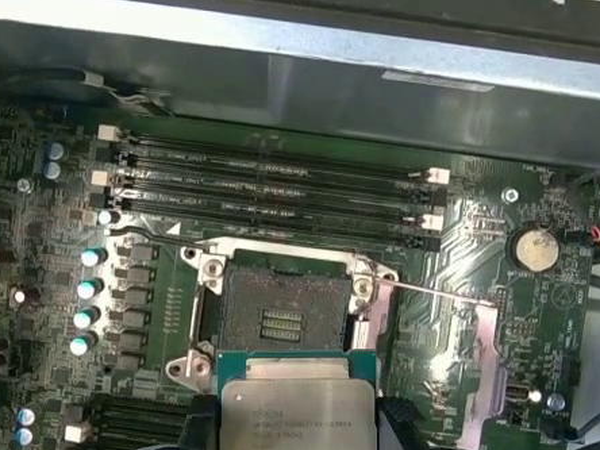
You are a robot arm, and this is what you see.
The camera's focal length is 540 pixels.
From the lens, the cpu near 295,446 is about 5.9in away.
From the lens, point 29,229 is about 9.7in away.
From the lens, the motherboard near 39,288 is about 9.8in away.
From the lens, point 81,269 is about 9.8in away.
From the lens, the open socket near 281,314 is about 10.0in away.
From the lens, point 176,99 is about 8.9in away.
